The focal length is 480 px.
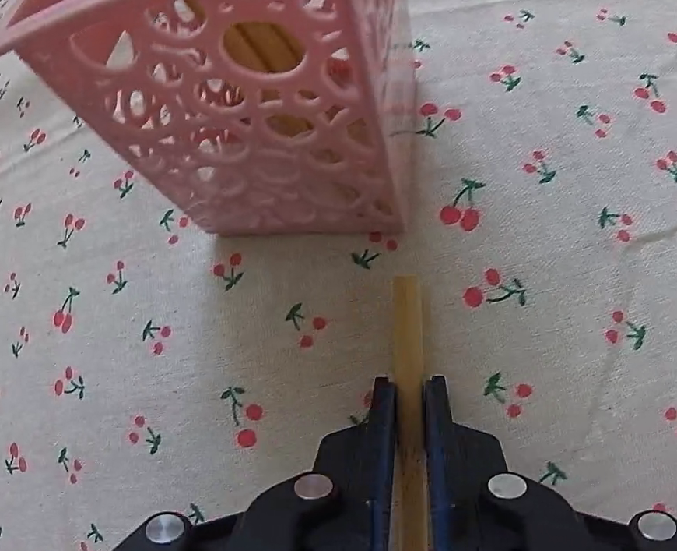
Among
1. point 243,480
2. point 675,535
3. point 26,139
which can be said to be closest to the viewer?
point 675,535

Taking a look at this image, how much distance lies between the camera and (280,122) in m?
0.097

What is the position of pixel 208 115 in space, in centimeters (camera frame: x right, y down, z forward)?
(-2.7, -3.2, 9.2)

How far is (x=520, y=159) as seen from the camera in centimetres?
14.2

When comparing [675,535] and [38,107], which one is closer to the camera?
[675,535]

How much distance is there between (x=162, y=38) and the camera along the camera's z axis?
0.226 ft

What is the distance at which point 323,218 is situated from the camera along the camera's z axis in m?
0.138

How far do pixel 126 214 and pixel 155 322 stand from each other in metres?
0.047

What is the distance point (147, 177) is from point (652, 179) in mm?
152

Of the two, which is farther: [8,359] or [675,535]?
[8,359]

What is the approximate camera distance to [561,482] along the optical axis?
0.360 feet

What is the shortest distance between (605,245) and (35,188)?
23.8 cm

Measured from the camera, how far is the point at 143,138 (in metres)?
0.101

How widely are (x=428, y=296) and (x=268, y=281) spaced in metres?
0.049

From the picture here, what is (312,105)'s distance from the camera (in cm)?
8.7

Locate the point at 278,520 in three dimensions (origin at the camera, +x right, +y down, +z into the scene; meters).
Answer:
(-0.011, 0.040, 0.072)

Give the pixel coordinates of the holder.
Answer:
(264, 105)

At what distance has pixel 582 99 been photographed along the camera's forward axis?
144 millimetres
